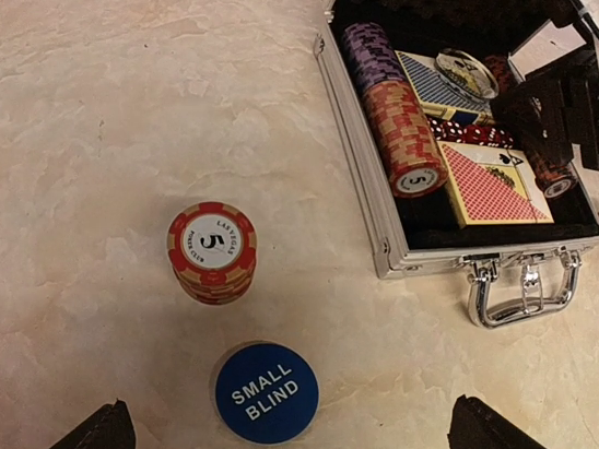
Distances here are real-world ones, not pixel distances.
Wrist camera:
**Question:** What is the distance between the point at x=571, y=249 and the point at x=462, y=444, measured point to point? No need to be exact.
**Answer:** Roughly 8 inches

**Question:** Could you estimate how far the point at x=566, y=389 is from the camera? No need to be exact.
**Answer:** Roughly 8 inches

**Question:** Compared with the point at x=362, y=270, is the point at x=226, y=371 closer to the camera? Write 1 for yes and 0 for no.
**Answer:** 1

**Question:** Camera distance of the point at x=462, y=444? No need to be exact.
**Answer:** Roughly 3 inches

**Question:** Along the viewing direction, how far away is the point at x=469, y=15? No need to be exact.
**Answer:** Roughly 12 inches

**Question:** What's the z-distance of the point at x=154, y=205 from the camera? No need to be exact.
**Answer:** Roughly 8 inches

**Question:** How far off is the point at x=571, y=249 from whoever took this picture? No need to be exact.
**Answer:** Roughly 9 inches

